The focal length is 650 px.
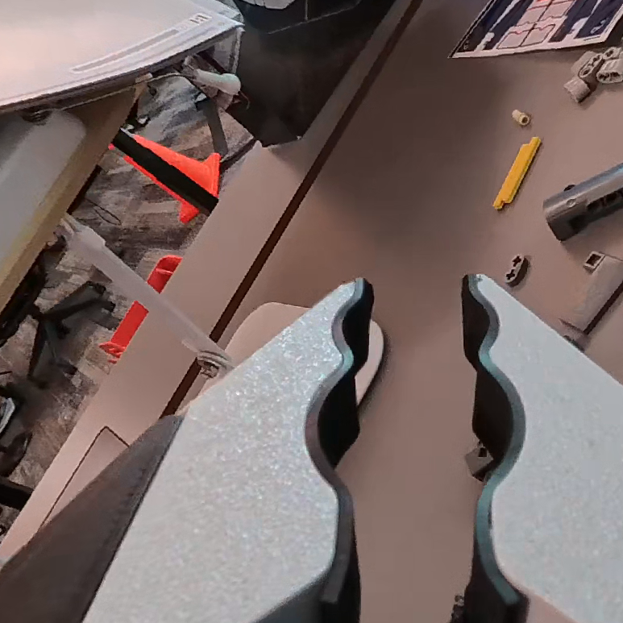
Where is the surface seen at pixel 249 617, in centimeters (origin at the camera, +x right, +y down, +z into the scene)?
(-0.6, 3.2, 6.6)

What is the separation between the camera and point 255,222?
1.864ft

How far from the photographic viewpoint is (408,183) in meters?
0.408

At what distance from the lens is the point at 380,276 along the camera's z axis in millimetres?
373

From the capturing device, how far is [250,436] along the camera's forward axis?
9.2cm

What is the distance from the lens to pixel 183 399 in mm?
488

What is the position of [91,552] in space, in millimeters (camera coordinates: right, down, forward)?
(-24, 28, 77)

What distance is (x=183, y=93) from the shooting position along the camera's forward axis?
4.804m

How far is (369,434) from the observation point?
12.01 inches

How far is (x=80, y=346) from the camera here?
3.744 meters
